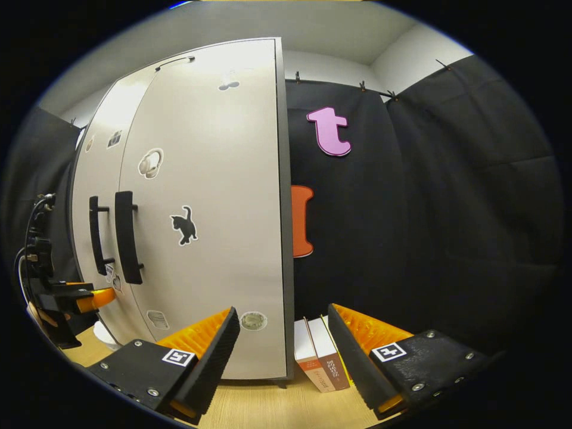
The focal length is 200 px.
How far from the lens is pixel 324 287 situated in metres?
0.743

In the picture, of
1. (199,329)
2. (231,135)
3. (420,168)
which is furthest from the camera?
(420,168)

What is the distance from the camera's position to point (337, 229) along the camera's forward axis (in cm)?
76.4

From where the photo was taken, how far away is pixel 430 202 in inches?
27.01

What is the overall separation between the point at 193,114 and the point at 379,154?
83.0cm

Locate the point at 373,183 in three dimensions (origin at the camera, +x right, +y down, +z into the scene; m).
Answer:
(0.395, -0.157, 0.786)

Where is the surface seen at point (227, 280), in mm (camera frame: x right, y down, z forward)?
(-84, 109, 252)

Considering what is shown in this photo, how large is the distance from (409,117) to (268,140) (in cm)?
97.2

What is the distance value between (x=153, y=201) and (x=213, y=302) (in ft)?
0.630

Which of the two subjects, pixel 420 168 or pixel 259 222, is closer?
pixel 259 222

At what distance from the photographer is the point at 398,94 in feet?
2.558

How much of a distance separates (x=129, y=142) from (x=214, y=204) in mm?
204

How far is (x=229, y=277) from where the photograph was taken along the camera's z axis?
0.829ft

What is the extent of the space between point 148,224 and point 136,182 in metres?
0.076

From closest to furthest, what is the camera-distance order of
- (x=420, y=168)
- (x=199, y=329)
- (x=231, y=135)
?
(x=199, y=329), (x=231, y=135), (x=420, y=168)

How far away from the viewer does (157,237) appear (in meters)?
0.224

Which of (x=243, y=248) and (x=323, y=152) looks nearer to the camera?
(x=243, y=248)

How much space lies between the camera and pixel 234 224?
25.7 cm

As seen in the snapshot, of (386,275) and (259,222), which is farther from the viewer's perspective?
(386,275)

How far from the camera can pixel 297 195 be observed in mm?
747

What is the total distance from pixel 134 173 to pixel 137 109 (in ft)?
0.517

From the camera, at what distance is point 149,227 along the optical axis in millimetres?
222

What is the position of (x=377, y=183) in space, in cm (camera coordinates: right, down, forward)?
(41.5, -16.2, 78.6)
